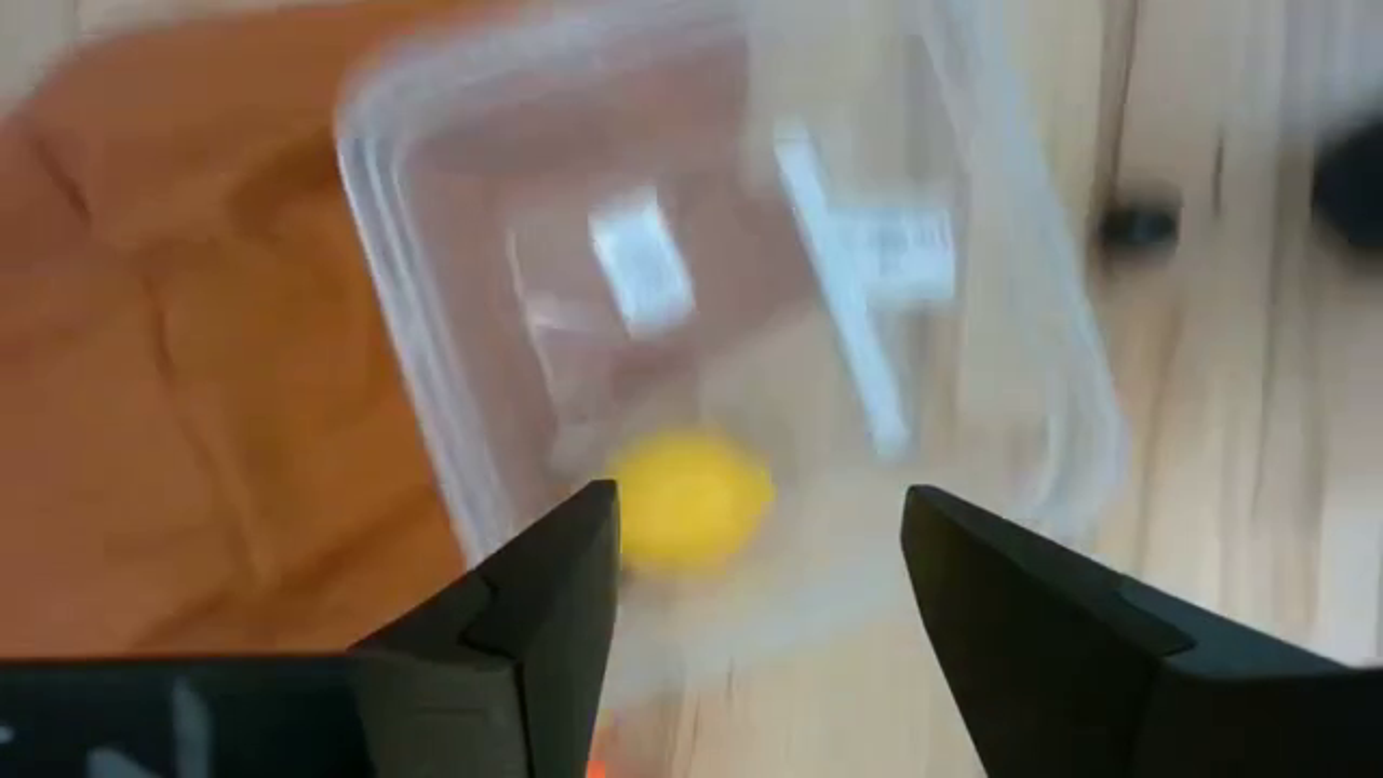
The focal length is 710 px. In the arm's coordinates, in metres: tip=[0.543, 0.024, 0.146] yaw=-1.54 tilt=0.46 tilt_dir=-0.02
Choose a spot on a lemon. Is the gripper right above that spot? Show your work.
Lemon: at (686, 502)
Spot straight below the gripper: (714, 493)
Gap right in the image ≈ -0.008 m
Gap up in the image ≈ -0.003 m
Image right, in the arm's axes = (cos(yaw), sin(yaw)) = (cos(-1.54), sin(-1.54)) = (0.031, -1.000)
Image up, in the arm's axes = (-sin(yaw), cos(yaw)) = (1.000, 0.031)
Move = gap right * image right + gap up * image up = -0.008 * (0.031, -1.000) + (-0.003) * (1.000, 0.031) = (-0.003, 0.008) m
Target = tip + move = (0.543, 0.024) + (-0.003, 0.008) = (0.540, 0.032) m
Length of the move = sqrt((-0.003)^2 + 0.008^2) = 0.009 m
Lined up (within 0.02 m)? 0.009 < 0.02, so yes
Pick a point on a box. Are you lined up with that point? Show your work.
Box: at (724, 323)
Spot straight below the gripper: (714, 493)
Gap right in the image ≈ 0.007 m
Gap up in the image ≈ 0.057 m
Image right, in the arm's axes = (cos(yaw), sin(yaw)) = (cos(-1.54), sin(-1.54)) = (0.031, -1.000)
Image up, in the arm's axes = (-sin(yaw), cos(yaw)) = (1.000, 0.031)
Move = gap right * image right + gap up * image up = 0.007 * (0.031, -1.000) + 0.057 * (1.000, 0.031) = (0.057, -0.005) m
Target = tip + move = (0.543, 0.024) + (0.057, -0.005) = (0.600, 0.019) m
Length of the move = sqrt(0.057^2 + (-0.005)^2) = 0.057 m
Lined up (within 0.02 m)? 0.057 >= 0.02, so no
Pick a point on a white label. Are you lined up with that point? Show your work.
White label: at (876, 238)
Spot straight below the gripper: (714, 493)
Gap right in the image ≈ 0.061 m
Gap up in the image ≈ 0.088 m
Image right, in the arm's axes = (cos(yaw), sin(yaw)) = (cos(-1.54), sin(-1.54)) = (0.031, -1.000)
Image up, in the arm's axes = (-sin(yaw), cos(yaw)) = (1.000, 0.031)
Move = gap right * image right + gap up * image up = 0.061 * (0.031, -1.000) + 0.088 * (1.000, 0.031) = (0.090, -0.058) m
Target = tip + move = (0.543, 0.024) + (0.090, -0.058) = (0.633, -0.034) m
Length of the move = sqrt(0.090^2 + (-0.058)^2) = 0.107 m
Lined up (within 0.02 m)? 0.107 >= 0.02, so no
